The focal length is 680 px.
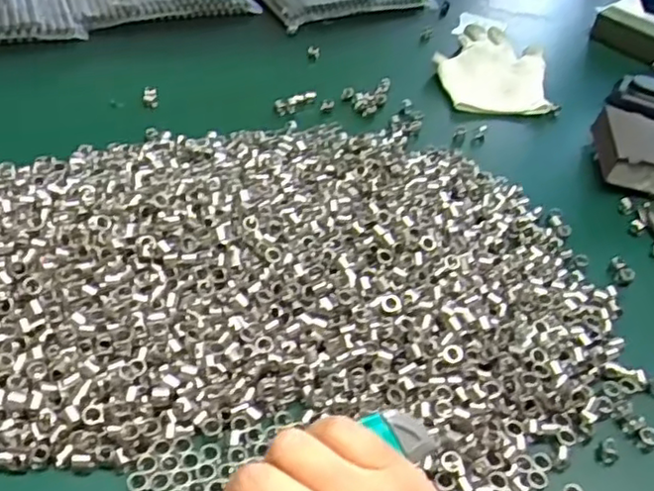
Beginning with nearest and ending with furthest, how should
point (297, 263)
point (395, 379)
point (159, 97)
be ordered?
point (395, 379)
point (297, 263)
point (159, 97)

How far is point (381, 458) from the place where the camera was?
26.3cm

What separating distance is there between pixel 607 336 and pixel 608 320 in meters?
0.01

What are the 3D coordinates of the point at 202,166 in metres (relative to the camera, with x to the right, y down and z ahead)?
(-0.092, -0.058, 0.505)

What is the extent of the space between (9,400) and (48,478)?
0.145 feet

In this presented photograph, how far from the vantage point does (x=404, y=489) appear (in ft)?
0.85

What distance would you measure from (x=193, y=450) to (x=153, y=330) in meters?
0.07

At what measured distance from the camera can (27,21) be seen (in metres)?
0.65

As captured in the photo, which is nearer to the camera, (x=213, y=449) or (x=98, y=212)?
(x=213, y=449)

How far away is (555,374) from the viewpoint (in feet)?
1.28

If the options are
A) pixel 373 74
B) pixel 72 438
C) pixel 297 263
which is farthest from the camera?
pixel 373 74

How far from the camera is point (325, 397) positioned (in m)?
0.37

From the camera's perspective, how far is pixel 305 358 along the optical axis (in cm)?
38.5

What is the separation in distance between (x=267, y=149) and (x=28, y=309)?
22.4cm

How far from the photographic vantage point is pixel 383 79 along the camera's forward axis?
0.64 m

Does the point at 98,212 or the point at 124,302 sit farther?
the point at 98,212

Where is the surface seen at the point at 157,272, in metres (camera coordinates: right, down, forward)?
(-0.102, 0.016, 0.411)

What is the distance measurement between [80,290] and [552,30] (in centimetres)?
91.1

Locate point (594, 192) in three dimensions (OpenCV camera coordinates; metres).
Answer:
(0.222, -0.044, 0.568)

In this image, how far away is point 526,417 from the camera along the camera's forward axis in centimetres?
37.7

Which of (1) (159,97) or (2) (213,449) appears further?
(1) (159,97)

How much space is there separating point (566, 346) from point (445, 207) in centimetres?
13.3

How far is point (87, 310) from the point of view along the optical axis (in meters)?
0.38
